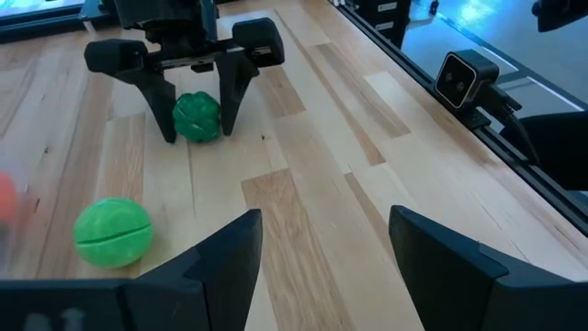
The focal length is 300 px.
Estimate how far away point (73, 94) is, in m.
0.391
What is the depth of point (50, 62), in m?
0.451
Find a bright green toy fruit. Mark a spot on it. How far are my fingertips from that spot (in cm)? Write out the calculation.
Where the fingertips would meet: at (324, 220), depth: about 11.0 cm
Bright green toy fruit: at (113, 229), depth: about 20.2 cm
Forward = object depth - fingertip depth = 20.2 - 11.0 = 9.2 cm
Right of the fingertips: about -13.6 cm
Down from the fingertips: about 2.2 cm
Distance = sqrt(forward^2 + right^2 + down^2) = sqrt(9.2^2 + (-13.6)^2 + 2.2^2) = 16.6 cm
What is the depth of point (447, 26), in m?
2.396
